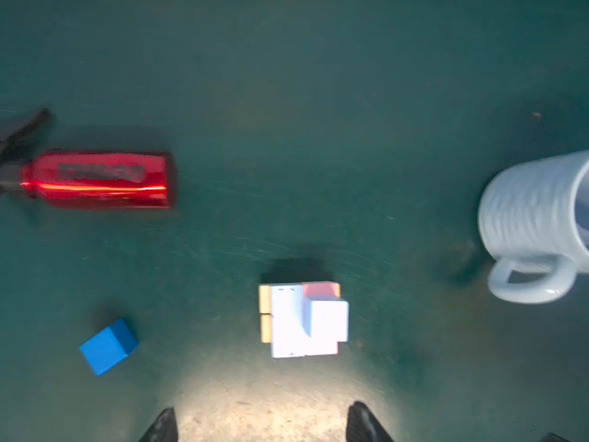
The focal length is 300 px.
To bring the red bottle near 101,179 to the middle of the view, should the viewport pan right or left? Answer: Left.
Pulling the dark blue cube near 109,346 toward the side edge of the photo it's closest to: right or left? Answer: Left.
